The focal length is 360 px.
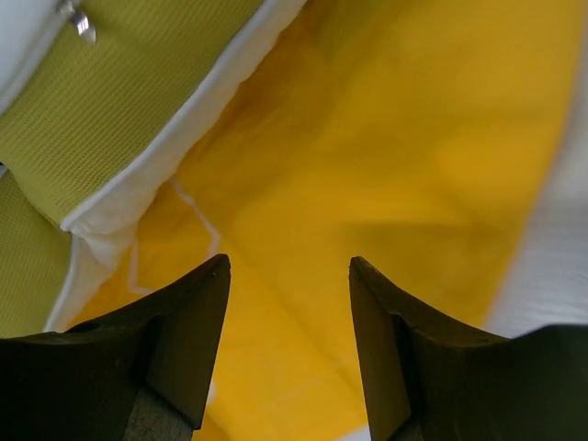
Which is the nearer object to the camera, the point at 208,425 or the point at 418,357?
the point at 418,357

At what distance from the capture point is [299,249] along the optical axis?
23.4 centimetres

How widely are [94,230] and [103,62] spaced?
0.243ft

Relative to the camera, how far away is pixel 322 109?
0.677ft

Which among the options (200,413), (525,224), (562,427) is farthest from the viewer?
(525,224)

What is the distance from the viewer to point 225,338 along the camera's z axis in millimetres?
277

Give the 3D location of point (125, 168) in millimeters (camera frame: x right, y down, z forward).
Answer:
(-71, -22, 149)

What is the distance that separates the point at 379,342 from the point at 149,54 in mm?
126

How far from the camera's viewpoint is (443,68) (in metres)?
0.17

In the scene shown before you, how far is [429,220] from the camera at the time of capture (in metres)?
0.19

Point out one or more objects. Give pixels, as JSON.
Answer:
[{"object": "yellow-green mesh band", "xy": [119, 110]}]

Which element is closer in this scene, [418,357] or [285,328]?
[418,357]

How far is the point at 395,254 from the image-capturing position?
0.21 meters

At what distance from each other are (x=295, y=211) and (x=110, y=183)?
0.367ft

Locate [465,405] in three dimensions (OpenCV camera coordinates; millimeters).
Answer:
(24, 26, 51)

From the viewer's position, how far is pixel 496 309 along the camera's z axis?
19.1cm

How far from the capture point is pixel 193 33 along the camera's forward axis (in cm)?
13.2
